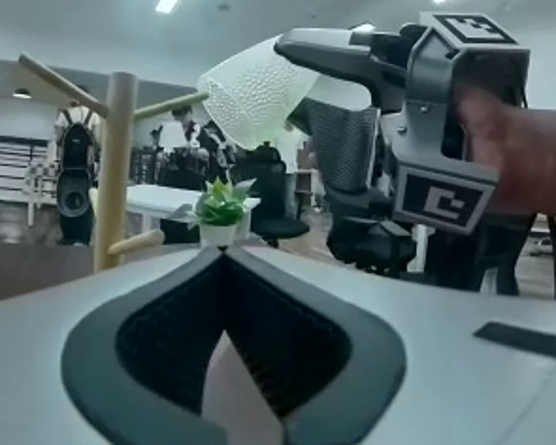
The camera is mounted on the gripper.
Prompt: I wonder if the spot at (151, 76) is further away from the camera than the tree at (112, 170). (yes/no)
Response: yes

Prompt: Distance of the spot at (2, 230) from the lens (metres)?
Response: 2.15 m

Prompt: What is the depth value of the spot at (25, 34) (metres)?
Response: 2.42 m

